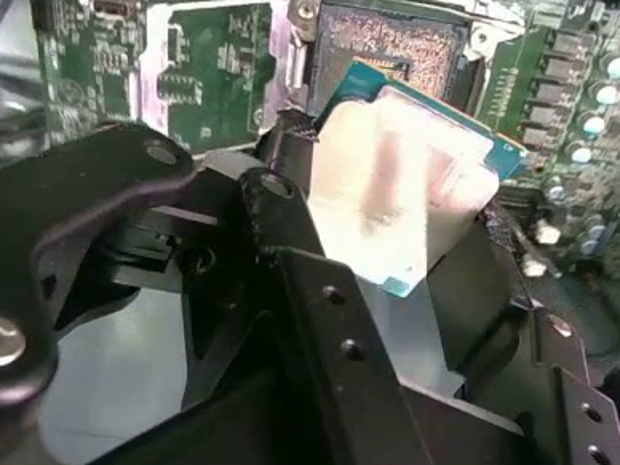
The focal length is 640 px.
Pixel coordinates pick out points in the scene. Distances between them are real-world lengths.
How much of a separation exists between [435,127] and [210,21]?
152 millimetres

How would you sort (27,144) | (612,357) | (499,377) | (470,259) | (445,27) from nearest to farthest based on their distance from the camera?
(499,377), (470,259), (445,27), (612,357), (27,144)

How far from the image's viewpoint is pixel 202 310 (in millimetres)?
107

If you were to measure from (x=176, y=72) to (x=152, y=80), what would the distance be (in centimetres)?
4.8

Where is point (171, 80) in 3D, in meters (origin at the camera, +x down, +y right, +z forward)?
(-0.064, -0.058, 0.271)

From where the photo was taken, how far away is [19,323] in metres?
0.064

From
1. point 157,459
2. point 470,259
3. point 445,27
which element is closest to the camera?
point 157,459

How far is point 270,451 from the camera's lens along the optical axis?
0.069 meters

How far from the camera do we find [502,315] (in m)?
0.123

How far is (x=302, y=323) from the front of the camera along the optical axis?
0.078m

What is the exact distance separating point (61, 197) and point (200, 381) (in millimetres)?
36

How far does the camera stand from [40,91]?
0.292m

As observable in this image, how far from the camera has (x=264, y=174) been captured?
115 millimetres

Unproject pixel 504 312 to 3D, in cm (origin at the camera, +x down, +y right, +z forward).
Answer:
(1.6, 3.8, 12.3)

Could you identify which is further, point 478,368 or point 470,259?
point 470,259

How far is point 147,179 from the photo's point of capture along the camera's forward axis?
3.78 inches

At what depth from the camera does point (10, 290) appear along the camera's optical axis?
0.067 meters

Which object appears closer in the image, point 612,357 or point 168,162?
point 168,162

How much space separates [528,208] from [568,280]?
53 mm

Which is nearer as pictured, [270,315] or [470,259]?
[270,315]

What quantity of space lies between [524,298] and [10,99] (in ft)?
0.860

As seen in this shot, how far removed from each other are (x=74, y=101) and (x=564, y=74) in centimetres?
20.8

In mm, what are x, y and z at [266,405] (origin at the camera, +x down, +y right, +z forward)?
(20, -5, 75)
